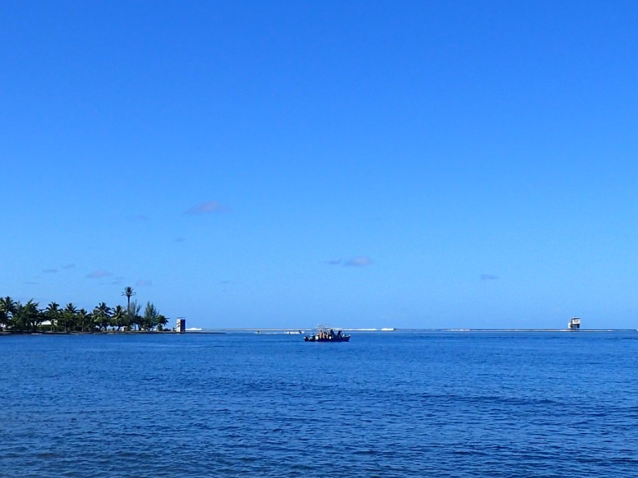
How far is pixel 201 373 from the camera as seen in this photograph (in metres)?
68.7

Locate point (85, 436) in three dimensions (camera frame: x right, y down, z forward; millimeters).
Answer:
(-9043, 7734, 28261)

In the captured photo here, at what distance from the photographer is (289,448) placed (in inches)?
1022

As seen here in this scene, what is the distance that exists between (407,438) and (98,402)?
20447 millimetres

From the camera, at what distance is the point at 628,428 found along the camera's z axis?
1237 inches

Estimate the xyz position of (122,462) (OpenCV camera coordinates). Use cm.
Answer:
(-616, 706, 2281)

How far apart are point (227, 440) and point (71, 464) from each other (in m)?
6.71

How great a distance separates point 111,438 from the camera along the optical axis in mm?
27825

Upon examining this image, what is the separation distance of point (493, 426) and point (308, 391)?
20551 mm

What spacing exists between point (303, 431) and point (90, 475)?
11.1 meters

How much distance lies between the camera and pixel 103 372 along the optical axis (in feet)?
226

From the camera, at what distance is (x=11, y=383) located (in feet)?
176

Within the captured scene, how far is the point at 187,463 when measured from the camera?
74.6ft

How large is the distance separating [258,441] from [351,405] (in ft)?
45.7

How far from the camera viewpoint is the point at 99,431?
29.9m

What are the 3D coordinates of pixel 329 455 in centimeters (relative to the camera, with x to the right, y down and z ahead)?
(35, 728, 2439)

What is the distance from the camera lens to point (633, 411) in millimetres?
37858

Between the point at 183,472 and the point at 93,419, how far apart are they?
13760mm
